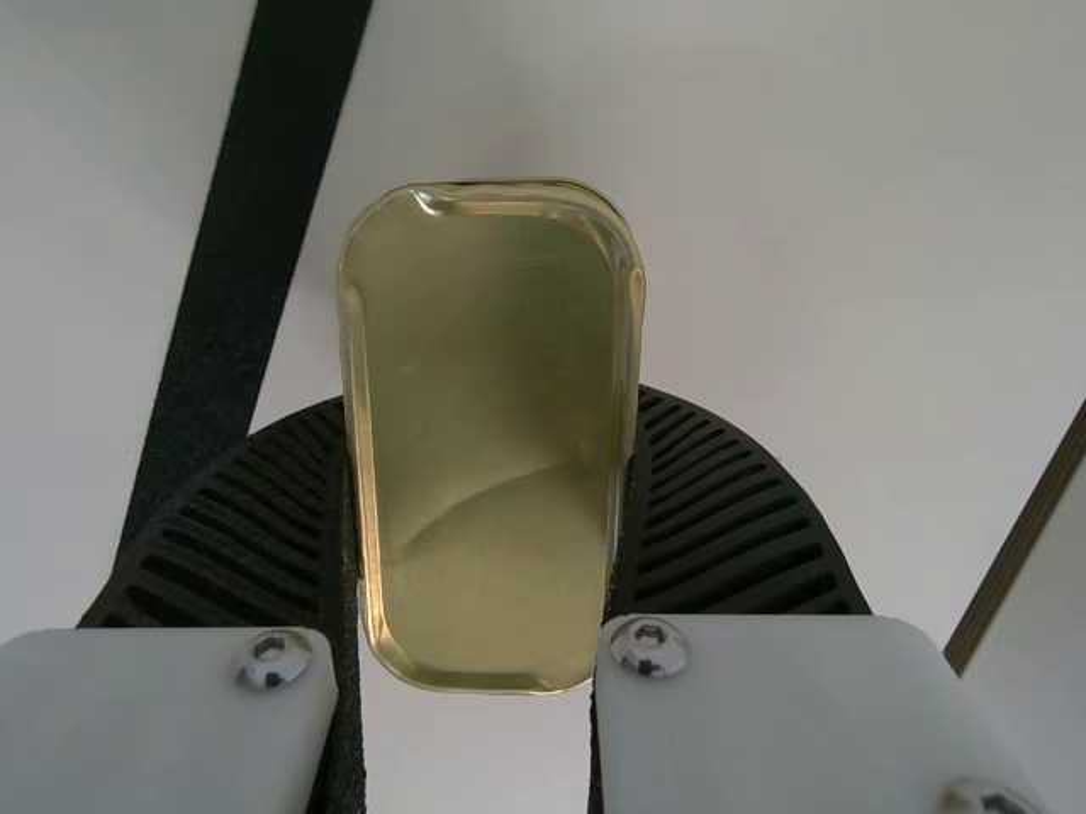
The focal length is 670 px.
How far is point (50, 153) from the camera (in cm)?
15.7
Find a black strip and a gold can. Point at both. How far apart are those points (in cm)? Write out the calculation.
Black strip: at (302, 43), depth ≈ 16.2 cm
Gold can: at (492, 295), depth ≈ 10.0 cm
Offset in the image plane ≈ 8.9 cm
Depth offset = 16.2 - 10.0 = 6.2 cm
Total distance = √(offset in the image plane² + depth offset²) = √(8.9² + 6.2²) = 10.8 cm
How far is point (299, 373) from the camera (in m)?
0.185
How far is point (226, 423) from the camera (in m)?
0.184
